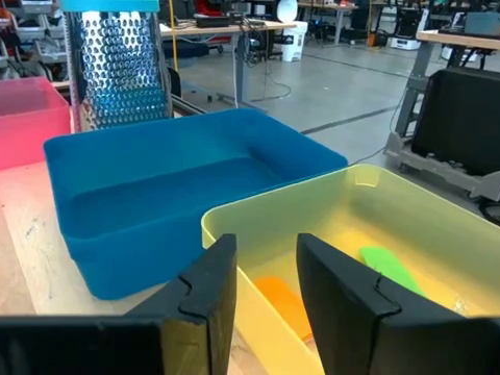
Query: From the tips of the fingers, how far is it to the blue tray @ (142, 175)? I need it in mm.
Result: 316 mm.
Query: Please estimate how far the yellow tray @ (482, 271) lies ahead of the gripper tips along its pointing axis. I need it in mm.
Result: 123 mm from the fingertips.
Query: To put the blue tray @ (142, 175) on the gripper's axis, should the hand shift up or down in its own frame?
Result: Go down.
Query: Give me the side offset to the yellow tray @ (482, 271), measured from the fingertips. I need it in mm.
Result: That's 182 mm right.
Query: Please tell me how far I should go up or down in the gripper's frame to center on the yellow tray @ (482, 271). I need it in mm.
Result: Jog 94 mm down.
